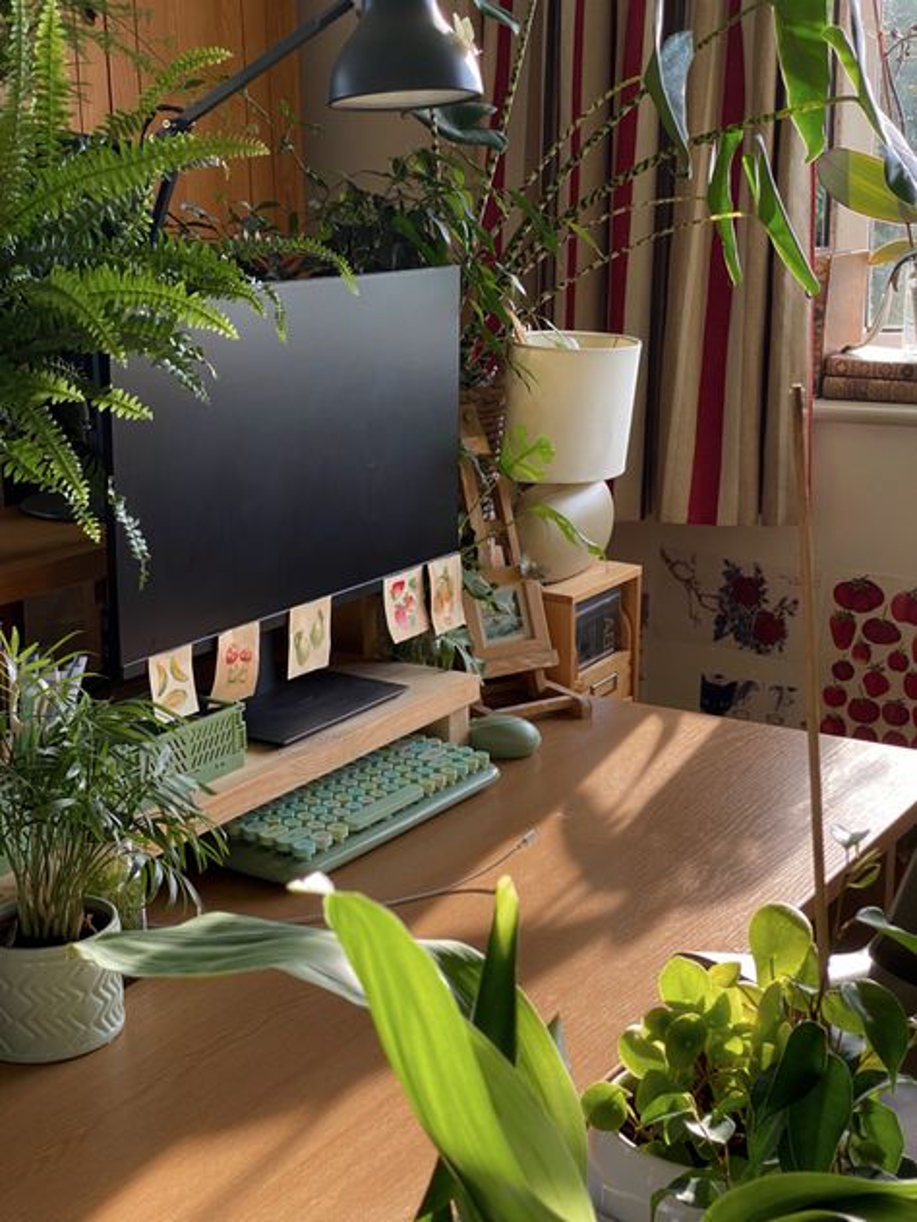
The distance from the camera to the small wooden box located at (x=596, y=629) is 378.4 cm.
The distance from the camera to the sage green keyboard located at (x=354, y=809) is 298.9 cm.
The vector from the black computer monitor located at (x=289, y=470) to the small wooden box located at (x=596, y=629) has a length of 89.5 cm.
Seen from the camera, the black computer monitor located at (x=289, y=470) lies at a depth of 301.7 cm.
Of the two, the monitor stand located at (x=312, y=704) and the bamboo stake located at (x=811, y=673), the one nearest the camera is the bamboo stake.
